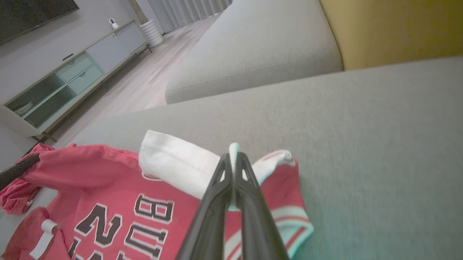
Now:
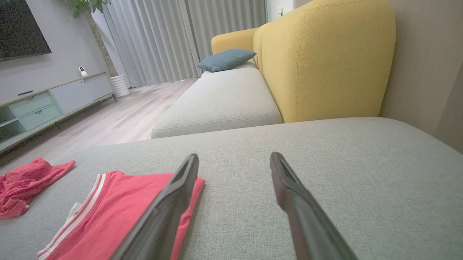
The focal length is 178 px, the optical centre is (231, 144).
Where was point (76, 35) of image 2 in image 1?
out of view
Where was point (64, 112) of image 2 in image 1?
[104, 71]
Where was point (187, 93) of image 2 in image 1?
[208, 33]
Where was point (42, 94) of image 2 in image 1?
[81, 56]
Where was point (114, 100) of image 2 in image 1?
[149, 51]
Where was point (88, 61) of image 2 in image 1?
[116, 10]
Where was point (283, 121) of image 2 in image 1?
[342, 64]
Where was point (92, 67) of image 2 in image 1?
[121, 17]
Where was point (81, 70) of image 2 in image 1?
[112, 22]
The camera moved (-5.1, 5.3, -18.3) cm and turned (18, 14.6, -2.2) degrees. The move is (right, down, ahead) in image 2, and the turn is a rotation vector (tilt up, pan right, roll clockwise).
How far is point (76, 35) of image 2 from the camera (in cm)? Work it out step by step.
In image 1: out of view, so can't triangulate
Estimated depth ≈ 265.4 cm
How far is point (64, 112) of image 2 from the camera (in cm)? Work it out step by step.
In image 1: (104, 71)
Lens distortion: too large to triangulate
Estimated depth ≈ 208.0 cm
